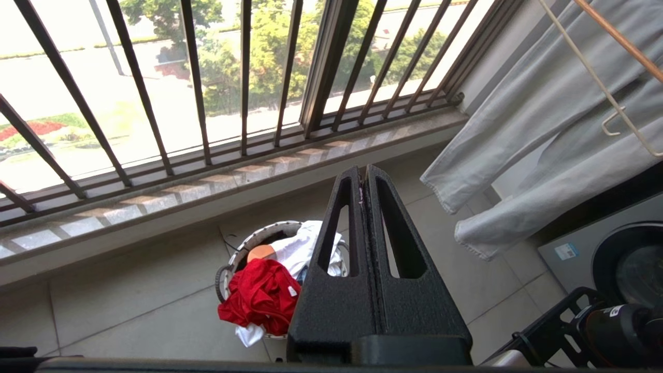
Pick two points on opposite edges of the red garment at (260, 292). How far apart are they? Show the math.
Actual span ≈ 18.2 cm
Edge pixels: (251, 322), (271, 260)
Span in the image = √((271 - 251)² + (322 - 260)²) = 65 px
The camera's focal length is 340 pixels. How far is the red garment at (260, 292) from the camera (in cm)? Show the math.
Distance = focal length × actual span / span in the image = 340 × 18.2 / 65 = 95.2 cm
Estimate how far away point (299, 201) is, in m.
1.589
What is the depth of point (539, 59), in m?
0.789
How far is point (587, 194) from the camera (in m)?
0.760
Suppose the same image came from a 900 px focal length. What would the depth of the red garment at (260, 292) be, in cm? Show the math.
Distance = focal length × actual span / span in the image = 900 × 18.2 / 65 = 252.0 cm
